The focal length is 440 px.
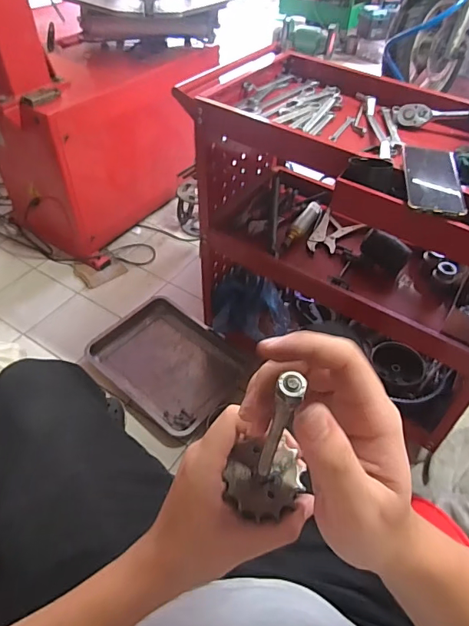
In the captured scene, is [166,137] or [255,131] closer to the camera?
[255,131]

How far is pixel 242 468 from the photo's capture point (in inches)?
11.92

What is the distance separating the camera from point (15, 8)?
3.271 feet

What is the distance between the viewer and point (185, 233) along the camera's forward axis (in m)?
1.571

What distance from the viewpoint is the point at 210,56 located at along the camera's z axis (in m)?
1.465

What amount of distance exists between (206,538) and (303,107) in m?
0.795

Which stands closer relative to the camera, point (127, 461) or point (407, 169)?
point (127, 461)

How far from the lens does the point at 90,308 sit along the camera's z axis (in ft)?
4.465

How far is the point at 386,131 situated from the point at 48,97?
2.815ft

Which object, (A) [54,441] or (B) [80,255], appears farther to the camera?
(B) [80,255]

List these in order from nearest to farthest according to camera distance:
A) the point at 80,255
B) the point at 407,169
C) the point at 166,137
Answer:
the point at 407,169, the point at 80,255, the point at 166,137

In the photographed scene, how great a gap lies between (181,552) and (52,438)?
0.299 metres

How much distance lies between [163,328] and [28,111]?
2.172ft

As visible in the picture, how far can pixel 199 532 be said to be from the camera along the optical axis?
29.1 cm

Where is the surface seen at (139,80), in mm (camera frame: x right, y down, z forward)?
(-324, -798, 1457)

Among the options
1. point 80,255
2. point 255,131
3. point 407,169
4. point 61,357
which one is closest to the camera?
point 407,169

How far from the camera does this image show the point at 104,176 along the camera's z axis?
160.1 cm

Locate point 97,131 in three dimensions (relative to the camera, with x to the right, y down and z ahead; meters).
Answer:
(-0.476, -0.637, 1.512)

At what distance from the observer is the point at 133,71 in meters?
1.429

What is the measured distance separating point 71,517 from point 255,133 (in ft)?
2.749

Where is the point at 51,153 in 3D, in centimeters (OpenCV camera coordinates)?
(-50.3, -44.3, 120.3)

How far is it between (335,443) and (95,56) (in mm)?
1603

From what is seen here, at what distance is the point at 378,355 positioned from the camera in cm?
106.9
